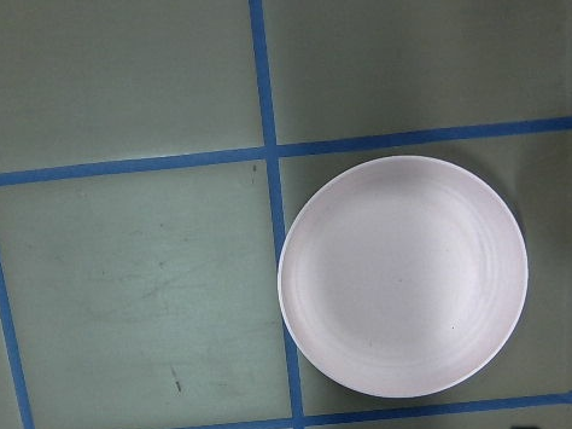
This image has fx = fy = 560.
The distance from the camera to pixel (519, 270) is 45cm.
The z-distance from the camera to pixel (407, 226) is 46cm.
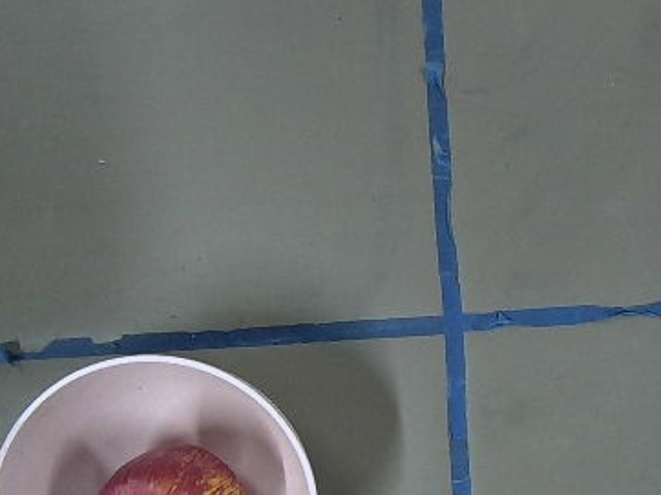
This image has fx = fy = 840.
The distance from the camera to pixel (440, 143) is 44cm.
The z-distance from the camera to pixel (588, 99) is 43cm.
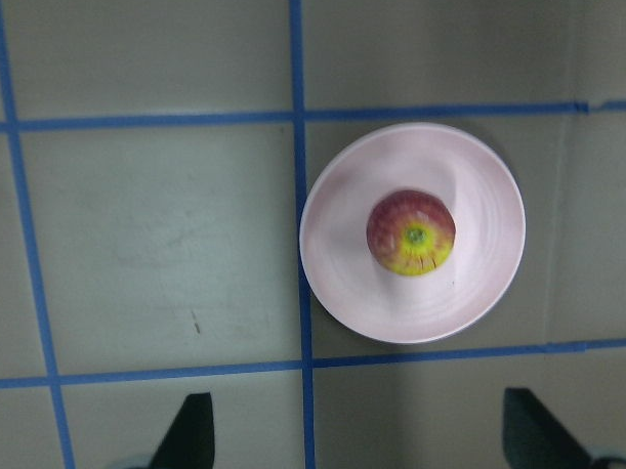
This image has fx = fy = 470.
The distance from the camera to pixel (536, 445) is 12cm.
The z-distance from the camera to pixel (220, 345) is 46cm.
